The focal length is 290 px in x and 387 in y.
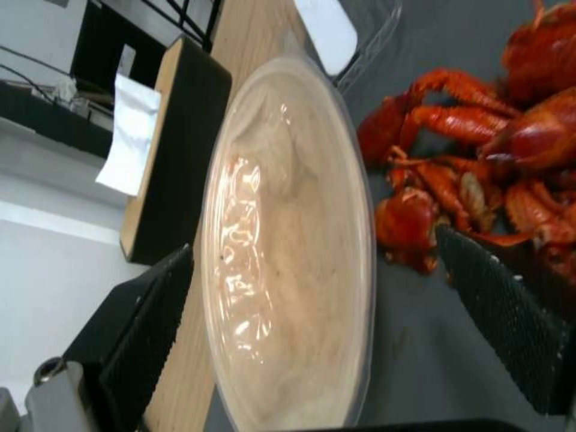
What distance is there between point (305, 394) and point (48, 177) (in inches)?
20.54

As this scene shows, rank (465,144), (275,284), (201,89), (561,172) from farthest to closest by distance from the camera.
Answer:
1. (201,89)
2. (275,284)
3. (465,144)
4. (561,172)

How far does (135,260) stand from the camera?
1.310 ft

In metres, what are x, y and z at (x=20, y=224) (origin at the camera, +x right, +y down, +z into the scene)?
(-0.341, 0.005, 0.370)

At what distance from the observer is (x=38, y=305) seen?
0.399m

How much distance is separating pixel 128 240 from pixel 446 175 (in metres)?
0.402

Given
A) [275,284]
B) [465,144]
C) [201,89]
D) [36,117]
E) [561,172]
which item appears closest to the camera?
[561,172]

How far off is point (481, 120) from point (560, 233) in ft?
0.185

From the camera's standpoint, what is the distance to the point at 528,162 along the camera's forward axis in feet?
0.454

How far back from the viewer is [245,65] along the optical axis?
0.429 m

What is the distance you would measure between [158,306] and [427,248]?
6.23 inches

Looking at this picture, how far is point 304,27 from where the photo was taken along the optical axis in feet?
1.118

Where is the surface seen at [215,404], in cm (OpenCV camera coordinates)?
(-8.6, 16.7, 35.0)

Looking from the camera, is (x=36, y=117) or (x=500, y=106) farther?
(x=36, y=117)

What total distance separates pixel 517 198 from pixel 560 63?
2.00 inches

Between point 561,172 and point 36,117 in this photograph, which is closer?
point 561,172

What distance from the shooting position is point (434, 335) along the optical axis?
183 mm

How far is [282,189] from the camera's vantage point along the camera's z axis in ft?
0.792

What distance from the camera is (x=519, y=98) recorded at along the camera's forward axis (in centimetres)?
15.6

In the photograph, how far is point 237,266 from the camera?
0.813 feet

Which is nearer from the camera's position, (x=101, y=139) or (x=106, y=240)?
(x=106, y=240)

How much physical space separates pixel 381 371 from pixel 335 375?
0.058 meters

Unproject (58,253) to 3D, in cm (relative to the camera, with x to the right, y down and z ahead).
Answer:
(-31.5, 3.6, 40.0)
